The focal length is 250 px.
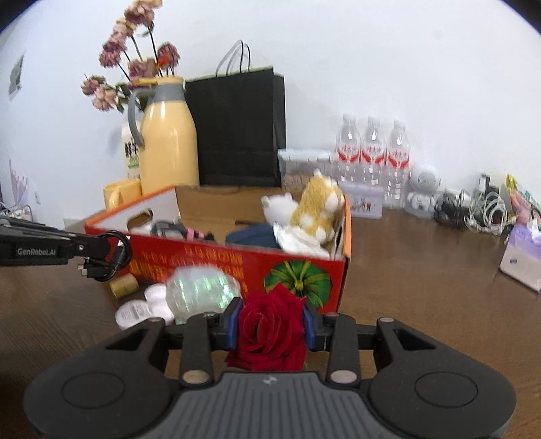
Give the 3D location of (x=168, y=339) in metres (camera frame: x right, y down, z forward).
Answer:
(-0.039, 0.036, 0.085)

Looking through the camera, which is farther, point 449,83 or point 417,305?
point 449,83

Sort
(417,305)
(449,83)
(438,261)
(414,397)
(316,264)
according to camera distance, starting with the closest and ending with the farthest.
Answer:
(414,397) → (316,264) → (417,305) → (438,261) → (449,83)

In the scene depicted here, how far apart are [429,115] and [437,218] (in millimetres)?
273

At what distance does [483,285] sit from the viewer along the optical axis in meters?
0.26

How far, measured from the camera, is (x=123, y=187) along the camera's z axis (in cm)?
47.9

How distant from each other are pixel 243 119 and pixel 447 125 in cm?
53.3

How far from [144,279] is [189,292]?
0.408ft

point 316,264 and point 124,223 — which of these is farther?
point 124,223

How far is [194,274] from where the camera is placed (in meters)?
0.20

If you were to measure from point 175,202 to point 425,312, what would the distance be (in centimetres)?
46.4

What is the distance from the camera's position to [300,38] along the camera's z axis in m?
0.50

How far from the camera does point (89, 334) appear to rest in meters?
0.19

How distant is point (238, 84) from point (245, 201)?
1.004 feet

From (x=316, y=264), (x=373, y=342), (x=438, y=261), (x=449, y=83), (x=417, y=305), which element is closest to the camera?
(x=373, y=342)

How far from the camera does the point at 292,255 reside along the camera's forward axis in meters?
0.20

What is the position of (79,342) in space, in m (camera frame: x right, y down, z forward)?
(-0.188, 0.097, 0.178)

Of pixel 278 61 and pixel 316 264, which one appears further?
pixel 278 61

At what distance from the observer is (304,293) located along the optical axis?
21.6cm

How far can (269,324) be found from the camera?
4.50 inches

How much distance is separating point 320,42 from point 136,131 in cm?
50.9

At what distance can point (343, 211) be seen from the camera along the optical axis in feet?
1.09

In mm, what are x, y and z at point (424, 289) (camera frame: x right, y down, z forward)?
(192, 58, 270)
